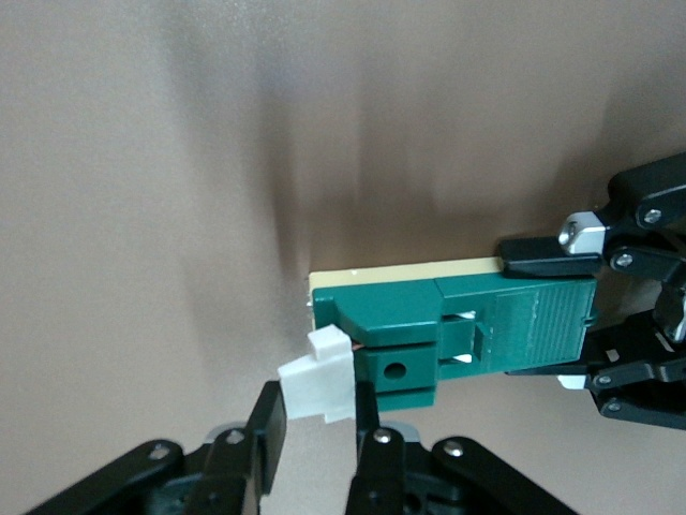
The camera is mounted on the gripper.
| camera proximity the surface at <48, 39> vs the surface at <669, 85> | The surface at <48, 39>. |
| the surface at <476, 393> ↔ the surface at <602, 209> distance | 12 cm. |
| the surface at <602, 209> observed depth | 17 cm. |
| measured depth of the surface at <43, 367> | 20 cm. |
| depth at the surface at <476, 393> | 23 cm. |
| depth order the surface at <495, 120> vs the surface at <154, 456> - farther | The surface at <495, 120>. |
